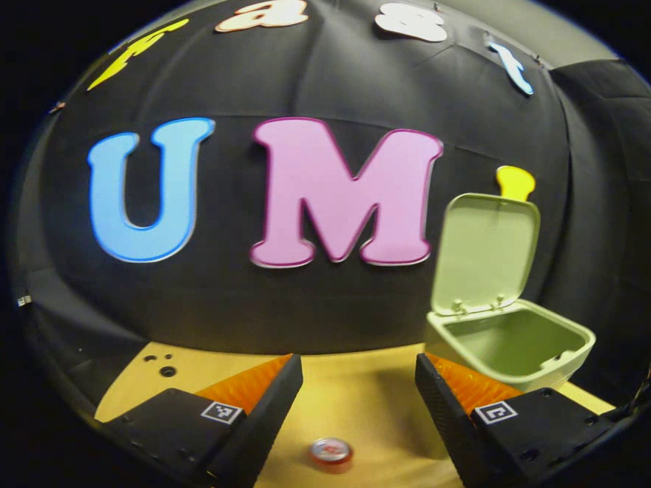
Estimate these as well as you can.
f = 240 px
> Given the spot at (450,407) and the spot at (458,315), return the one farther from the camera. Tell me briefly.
My answer is the spot at (458,315).
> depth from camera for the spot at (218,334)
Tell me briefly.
It's 0.480 m away.
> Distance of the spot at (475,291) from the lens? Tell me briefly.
0.289 m from the camera.
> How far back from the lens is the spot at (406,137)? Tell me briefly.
Depth: 0.404 m.
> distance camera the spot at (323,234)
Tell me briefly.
0.434 m from the camera.
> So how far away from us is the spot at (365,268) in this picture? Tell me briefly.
It's about 0.461 m away.
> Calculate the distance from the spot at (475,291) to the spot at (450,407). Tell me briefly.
Straight line: 0.274 m.
